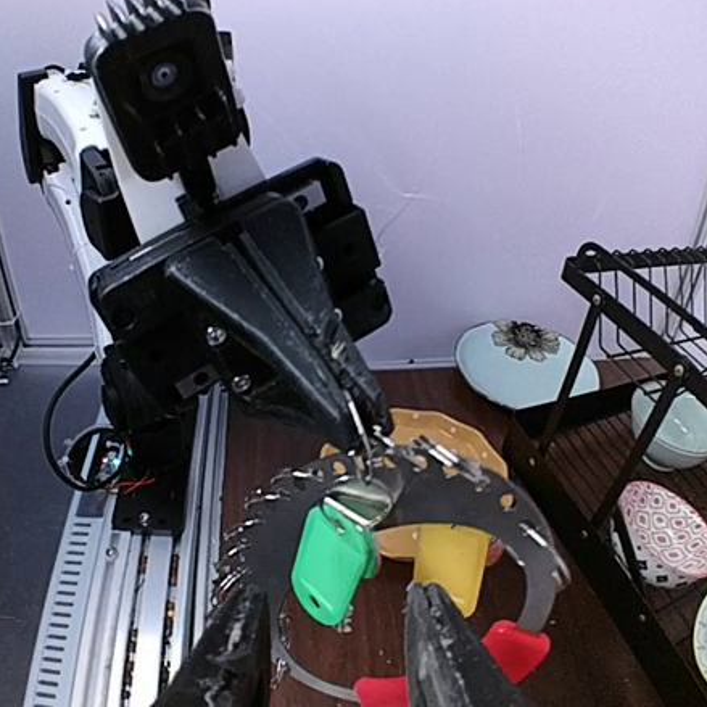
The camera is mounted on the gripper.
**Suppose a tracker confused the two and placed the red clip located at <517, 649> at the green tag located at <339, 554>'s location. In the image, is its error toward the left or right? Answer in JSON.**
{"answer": "left"}

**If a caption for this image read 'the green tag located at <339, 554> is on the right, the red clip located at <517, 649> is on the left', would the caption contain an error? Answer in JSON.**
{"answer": "yes"}

